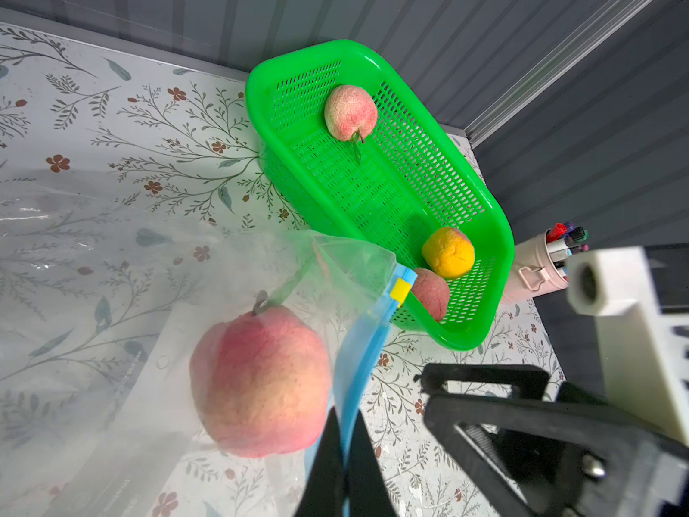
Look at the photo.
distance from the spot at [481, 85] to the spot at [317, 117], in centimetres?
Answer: 39.5
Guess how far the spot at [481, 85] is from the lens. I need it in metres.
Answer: 0.599
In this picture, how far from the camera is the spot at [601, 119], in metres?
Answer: 0.531
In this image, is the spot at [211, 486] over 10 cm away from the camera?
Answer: Yes.
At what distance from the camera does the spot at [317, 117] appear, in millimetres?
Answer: 427
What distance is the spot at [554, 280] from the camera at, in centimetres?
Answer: 44.6
